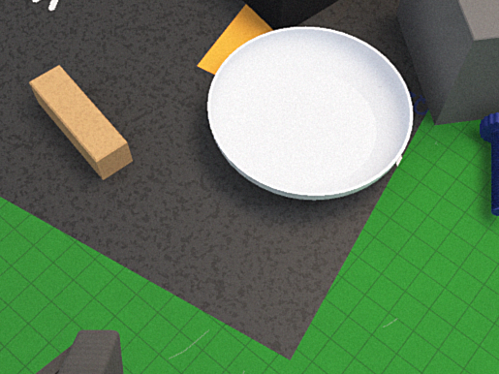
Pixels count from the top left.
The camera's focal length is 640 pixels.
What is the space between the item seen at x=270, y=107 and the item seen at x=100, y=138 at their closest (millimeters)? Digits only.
40

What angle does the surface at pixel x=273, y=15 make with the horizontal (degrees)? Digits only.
90

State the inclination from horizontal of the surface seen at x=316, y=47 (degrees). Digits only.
49

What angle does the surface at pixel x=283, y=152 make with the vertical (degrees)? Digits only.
90

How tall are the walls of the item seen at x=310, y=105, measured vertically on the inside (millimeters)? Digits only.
17

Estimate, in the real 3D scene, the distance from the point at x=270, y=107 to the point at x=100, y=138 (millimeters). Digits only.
89

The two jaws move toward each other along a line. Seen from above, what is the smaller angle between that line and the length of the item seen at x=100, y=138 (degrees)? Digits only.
49

